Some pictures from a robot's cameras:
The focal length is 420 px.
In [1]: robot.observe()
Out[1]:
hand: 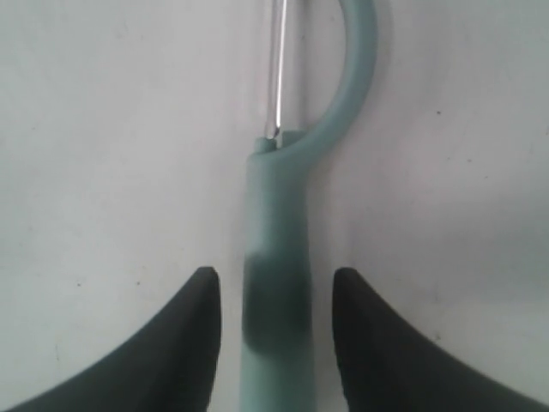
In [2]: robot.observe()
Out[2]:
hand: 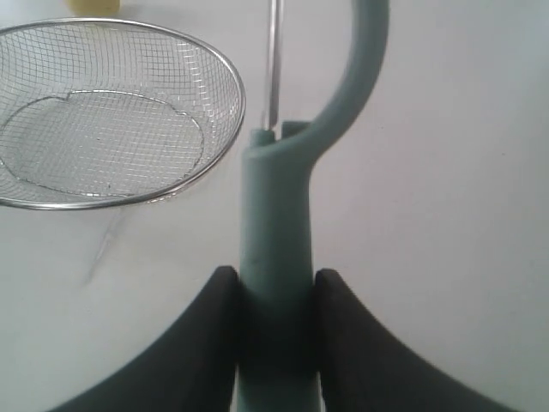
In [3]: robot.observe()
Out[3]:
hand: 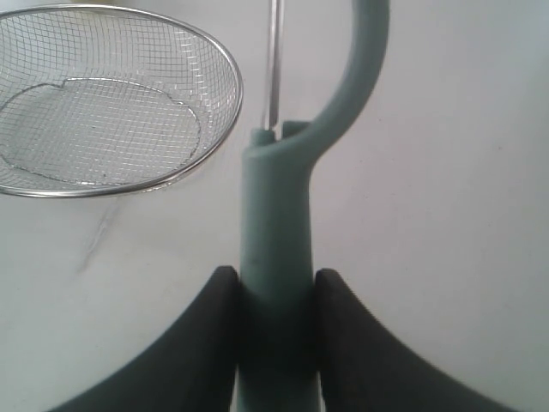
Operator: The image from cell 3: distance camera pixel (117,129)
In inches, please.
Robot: 16.5 inches
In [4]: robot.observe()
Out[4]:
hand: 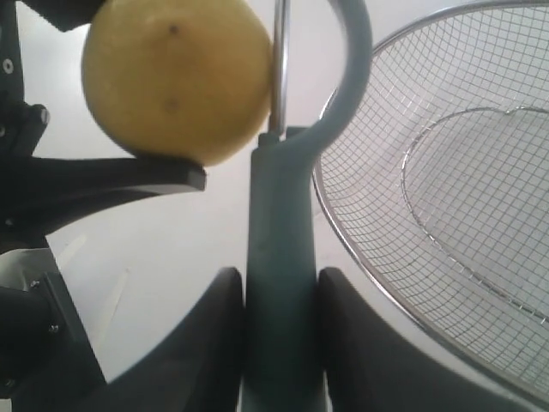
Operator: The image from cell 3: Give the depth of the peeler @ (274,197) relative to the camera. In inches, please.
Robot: 4.5 inches
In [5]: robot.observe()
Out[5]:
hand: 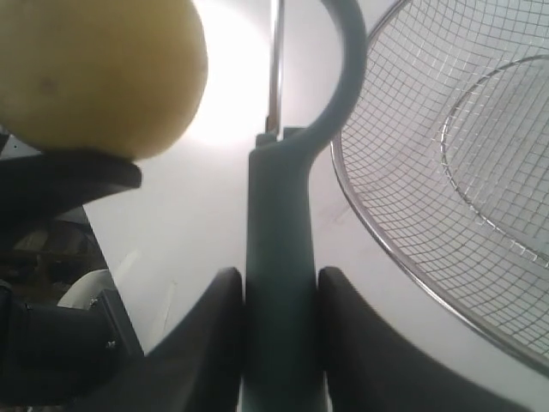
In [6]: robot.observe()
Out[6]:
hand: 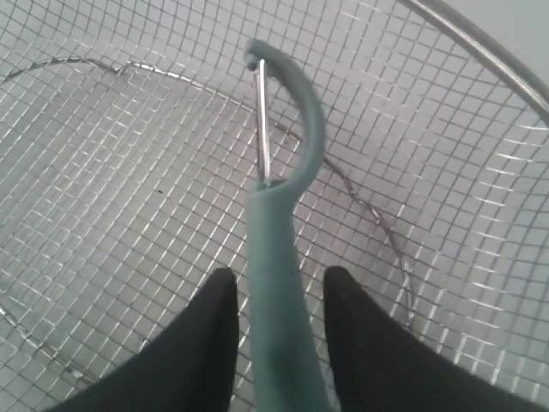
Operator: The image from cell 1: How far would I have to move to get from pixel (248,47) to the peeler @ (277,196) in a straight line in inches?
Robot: 1.7 inches
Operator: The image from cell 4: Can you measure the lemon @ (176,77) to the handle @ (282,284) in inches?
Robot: 2.3 inches
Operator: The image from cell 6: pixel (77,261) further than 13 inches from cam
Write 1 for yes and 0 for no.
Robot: 0
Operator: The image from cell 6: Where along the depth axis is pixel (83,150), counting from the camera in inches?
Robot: 7.2 inches
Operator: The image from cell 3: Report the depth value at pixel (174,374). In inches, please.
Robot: 2.7 inches
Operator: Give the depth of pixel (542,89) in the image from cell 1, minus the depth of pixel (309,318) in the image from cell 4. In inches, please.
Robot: 0.9 inches
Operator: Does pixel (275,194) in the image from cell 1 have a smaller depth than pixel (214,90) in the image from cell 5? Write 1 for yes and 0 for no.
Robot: 1
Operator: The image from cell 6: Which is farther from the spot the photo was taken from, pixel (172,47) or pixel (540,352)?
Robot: Pixel (172,47)
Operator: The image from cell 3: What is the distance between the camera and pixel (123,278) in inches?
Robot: 13.6 inches
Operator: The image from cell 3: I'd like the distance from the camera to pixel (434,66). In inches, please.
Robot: 17.8 inches
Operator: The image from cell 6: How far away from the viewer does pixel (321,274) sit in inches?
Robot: 6.5 inches
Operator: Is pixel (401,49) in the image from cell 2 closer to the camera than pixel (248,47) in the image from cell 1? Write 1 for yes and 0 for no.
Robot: 0
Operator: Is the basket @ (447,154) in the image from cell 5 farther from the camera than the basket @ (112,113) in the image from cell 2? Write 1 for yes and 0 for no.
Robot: 0
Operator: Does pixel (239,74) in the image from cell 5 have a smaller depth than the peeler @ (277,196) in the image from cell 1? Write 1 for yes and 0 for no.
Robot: 0
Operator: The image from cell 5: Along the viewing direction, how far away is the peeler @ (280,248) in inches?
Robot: 4.1 inches
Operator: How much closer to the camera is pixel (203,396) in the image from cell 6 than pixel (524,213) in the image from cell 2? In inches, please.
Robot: 11.0 inches
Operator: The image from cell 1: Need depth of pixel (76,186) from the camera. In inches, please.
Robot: 5.2 inches
